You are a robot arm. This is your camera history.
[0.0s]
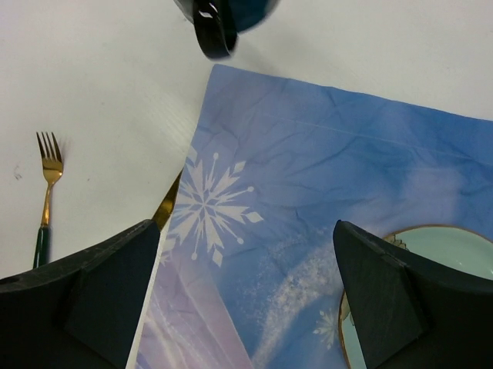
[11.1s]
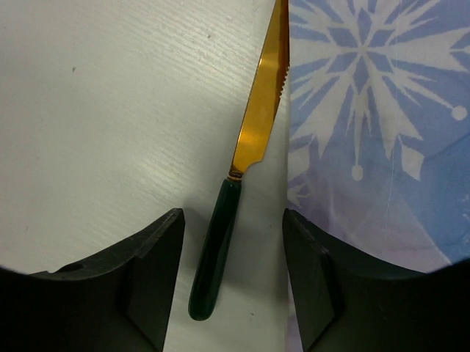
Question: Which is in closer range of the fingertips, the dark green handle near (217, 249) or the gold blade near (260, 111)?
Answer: The dark green handle is the nearer one.

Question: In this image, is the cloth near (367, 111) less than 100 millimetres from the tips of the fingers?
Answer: yes

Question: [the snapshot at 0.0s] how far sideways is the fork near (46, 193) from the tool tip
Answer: Close to 227 millimetres to the left.

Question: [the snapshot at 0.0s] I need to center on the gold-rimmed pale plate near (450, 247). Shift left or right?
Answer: Right!

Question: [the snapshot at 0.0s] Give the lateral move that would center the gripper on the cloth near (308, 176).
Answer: 70 millimetres to the right, approximately.

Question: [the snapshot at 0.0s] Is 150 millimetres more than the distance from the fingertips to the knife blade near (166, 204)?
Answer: no

